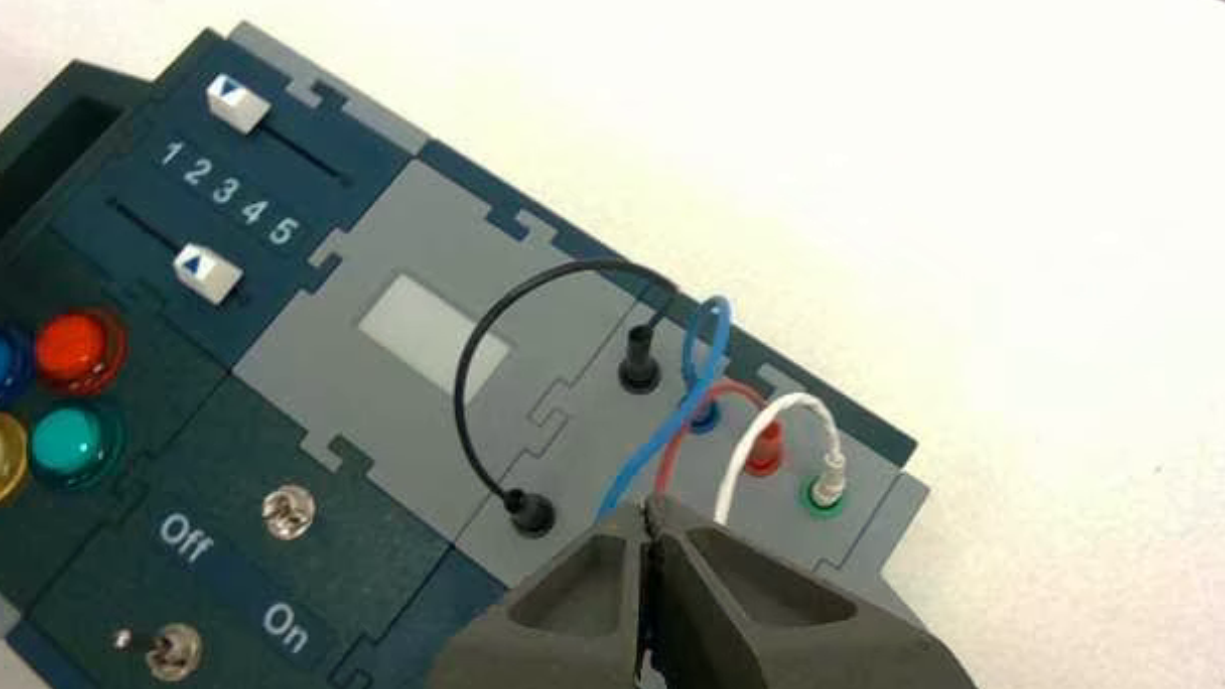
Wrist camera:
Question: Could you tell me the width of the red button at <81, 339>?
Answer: around 2.8 centimeters

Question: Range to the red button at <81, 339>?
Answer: around 28.8 centimeters

